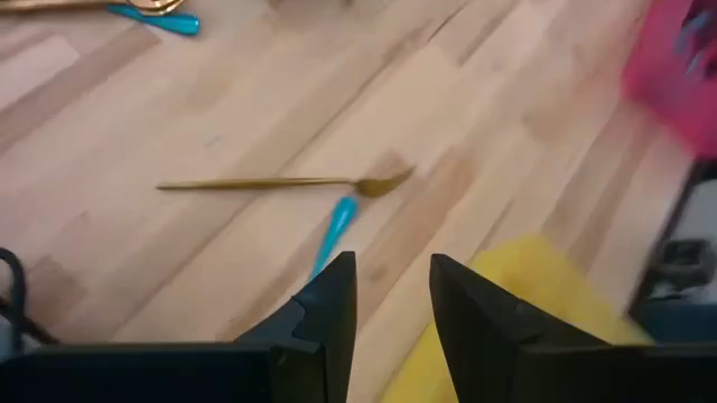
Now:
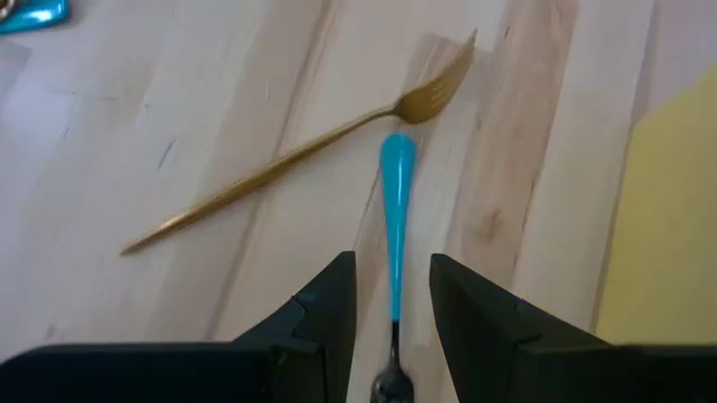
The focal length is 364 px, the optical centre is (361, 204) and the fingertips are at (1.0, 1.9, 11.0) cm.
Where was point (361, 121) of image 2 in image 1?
[334, 180]
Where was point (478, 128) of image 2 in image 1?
[397, 214]
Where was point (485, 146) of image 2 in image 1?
[395, 226]
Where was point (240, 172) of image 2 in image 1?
[252, 175]
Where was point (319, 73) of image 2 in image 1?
[324, 141]
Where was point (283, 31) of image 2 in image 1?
[315, 108]
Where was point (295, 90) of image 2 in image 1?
[306, 144]
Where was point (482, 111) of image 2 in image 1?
[402, 206]
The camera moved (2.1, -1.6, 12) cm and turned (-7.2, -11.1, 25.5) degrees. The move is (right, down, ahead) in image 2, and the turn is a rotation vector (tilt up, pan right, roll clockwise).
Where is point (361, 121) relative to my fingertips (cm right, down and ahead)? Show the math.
In image 1: (334, 180)
Lens distortion: small
Without the rotation = (334, 180) rotated by (7.2, 11.1, -25.5) degrees = (385, 133)
Shift in x = 385 − 361 = 24 px
Pixels from centre = 385 − 361 = 24 px
Depth = (focal length × move right − pixels from centre × move ahead) / shift = (364 × 2.1 − 24 × 12) / 24 = (764.4 − 288) / 24 = 476.4 / 24 = 19.8 cm
Right of the camera = (x − centre x) × depth / focal length = (361 − 361) × 19.8 / 364 = 0.0 cm
Down from the camera = (y − centre y) × depth / focal length = (121 − 204) × 19.8 / 364 = -4.5 cm
Offset = (right, down, depth) − fingertips = (0.0, -4.5, 19.8) − (1.0, 1.9, 11.0) = (-1.0, -6.4, 8.8) cm
Would the fingertips close on that exact spot? no
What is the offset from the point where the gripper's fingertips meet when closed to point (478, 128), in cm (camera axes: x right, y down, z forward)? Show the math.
In image 1: (397, 214)
Lens distortion: small, but the parallax is too slight for a reliable depth
Estimated depth ≈ 20.2 cm
Right of the camera = (x − centre x) × depth / focal length = (478 − 361) × 20.2 / 364 = 6.5 cm
Down from the camera = (y − centre y) × depth / focal length = (128 − 204) × 20.2 / 364 = -4.2 cm
Offset = (right, down, depth) − fingertips = (6.5, -4.2, 20.2) − (1.0, 1.9, 11.0) = (5.5, -6.1, 9.2) cm
Would the fingertips close on that exact spot? no
